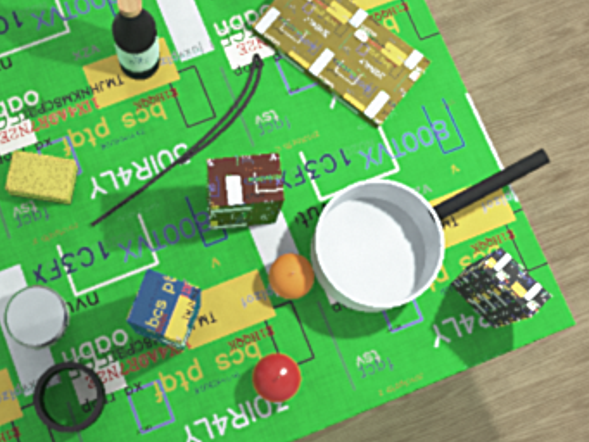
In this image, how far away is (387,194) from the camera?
1.48m

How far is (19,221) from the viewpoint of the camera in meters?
1.47

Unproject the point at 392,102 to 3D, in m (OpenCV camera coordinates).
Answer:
(0.141, -0.170, 1.516)

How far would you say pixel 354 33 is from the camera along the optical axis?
1530mm

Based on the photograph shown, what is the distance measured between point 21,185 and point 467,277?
2.019 feet

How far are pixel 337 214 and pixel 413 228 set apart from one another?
0.11m

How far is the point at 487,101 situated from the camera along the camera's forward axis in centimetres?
225.6

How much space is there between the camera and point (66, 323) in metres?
1.42

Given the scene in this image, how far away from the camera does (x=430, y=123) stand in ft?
5.07

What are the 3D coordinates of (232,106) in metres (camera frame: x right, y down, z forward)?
(-0.090, -0.166, 1.518)

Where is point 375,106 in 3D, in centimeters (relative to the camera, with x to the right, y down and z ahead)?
(11.6, -16.5, 151.3)

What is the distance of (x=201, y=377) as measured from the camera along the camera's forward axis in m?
1.45

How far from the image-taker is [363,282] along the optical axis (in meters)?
1.49

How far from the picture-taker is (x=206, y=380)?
1.45 metres
